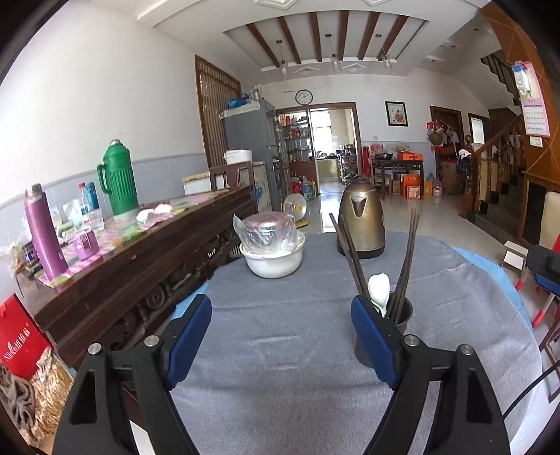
(1) Depth to the surface at x=288, y=119, please. A rough figure will do.
Solution: 409cm.
(2) Depth to the surface at x=325, y=191, please. A rough figure will do.
Solution: 447cm.
(3) Depth to the surface at x=384, y=189, please. A rough figure will do.
Solution: 365cm.
(4) Depth to the surface at x=427, y=142, please. A rough figure will do.
Solution: 342cm.
(5) Depth to the surface at x=283, y=64, please. A rough figure will do.
Solution: 242cm.
(6) Depth to the surface at x=312, y=148, please. A rough figure will do.
Solution: 424cm.
(7) distance camera the surface at x=168, y=273
A rough figure will do.
Solution: 47cm.
(8) Measure how far the surface at x=288, y=119 and the surface at x=325, y=191 are from each other. A rough figure will do.
Solution: 178cm.
